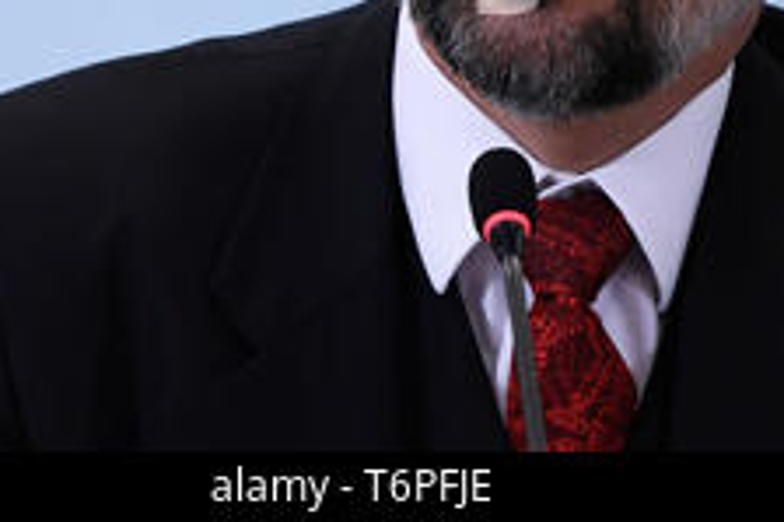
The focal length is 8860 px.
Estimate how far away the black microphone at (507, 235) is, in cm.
289.8
